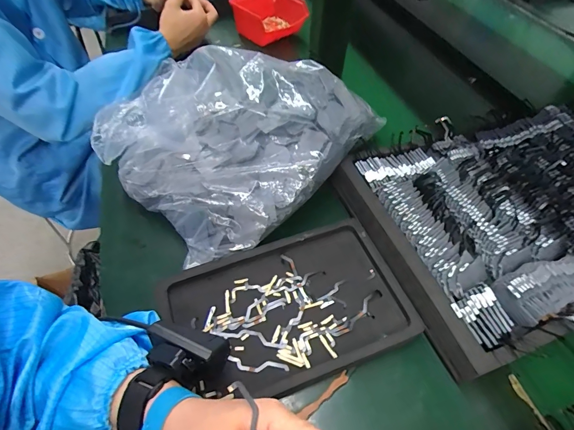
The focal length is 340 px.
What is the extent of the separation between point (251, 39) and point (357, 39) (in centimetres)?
49.6

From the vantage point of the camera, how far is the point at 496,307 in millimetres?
332

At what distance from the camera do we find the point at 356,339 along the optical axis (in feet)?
1.14

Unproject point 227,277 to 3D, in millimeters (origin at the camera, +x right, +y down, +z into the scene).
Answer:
(-70, 74, 401)

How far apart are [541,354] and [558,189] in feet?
0.71

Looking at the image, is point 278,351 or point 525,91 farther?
point 525,91

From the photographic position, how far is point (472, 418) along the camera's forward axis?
12.47 inches

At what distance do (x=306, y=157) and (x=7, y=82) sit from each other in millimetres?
522

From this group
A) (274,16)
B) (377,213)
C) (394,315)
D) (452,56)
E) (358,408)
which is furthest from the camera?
(274,16)

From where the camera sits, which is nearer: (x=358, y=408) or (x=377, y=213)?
(x=358, y=408)

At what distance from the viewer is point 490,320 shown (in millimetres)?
328

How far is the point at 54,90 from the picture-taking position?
595 millimetres

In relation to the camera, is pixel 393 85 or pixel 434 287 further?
pixel 393 85

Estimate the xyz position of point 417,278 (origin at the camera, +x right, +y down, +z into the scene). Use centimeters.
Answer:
(13.9, 6.8, 36.4)

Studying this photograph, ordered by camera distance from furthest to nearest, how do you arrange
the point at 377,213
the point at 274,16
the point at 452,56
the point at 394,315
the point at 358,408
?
the point at 274,16, the point at 452,56, the point at 377,213, the point at 394,315, the point at 358,408

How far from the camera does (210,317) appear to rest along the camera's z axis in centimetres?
37.2

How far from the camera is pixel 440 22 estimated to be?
102.1cm

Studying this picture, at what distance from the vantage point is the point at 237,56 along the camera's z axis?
526mm

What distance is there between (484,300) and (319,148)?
0.24 m

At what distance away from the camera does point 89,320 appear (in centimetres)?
30.4

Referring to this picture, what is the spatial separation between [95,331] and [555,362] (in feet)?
1.49

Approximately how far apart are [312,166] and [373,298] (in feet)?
0.56

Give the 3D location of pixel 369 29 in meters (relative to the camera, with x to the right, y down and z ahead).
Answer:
(0.156, -0.350, 0.641)
